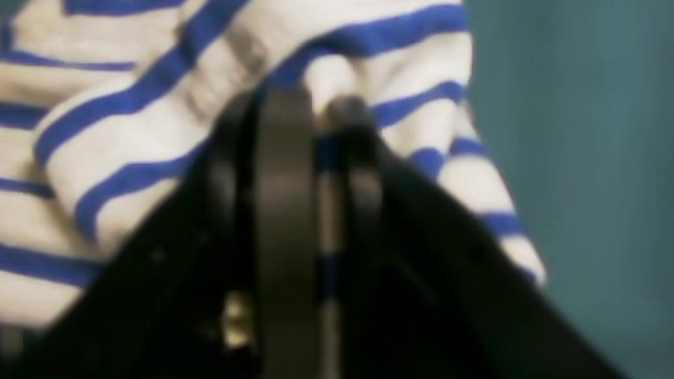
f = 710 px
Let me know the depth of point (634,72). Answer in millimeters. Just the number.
205
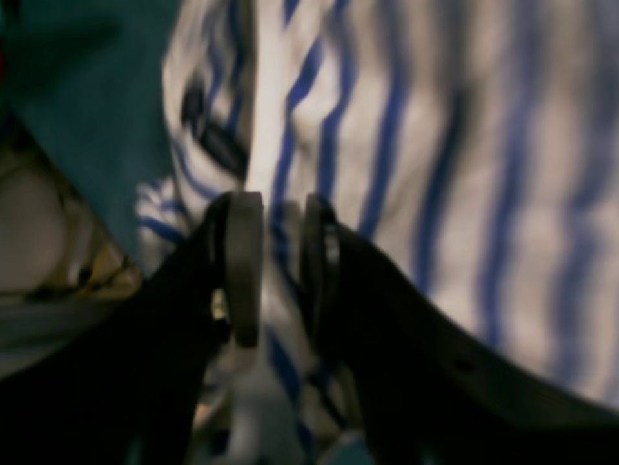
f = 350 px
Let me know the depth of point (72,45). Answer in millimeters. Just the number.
303
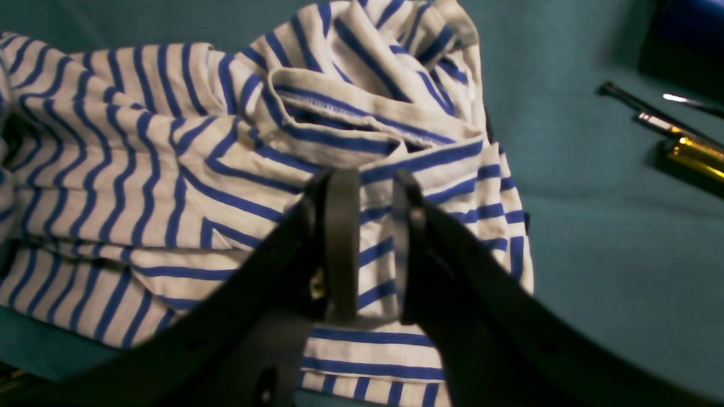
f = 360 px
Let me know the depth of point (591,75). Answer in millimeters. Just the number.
194
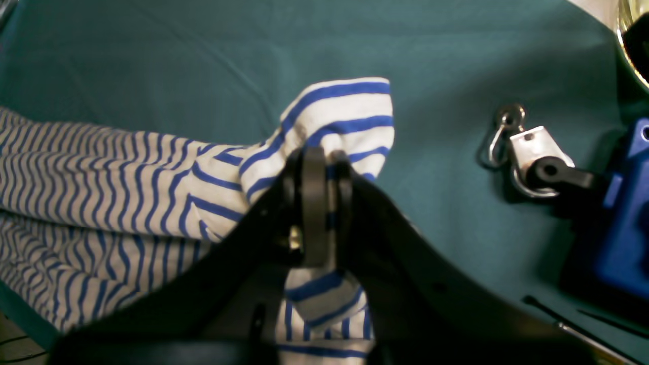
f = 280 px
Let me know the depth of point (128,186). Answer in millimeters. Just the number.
218
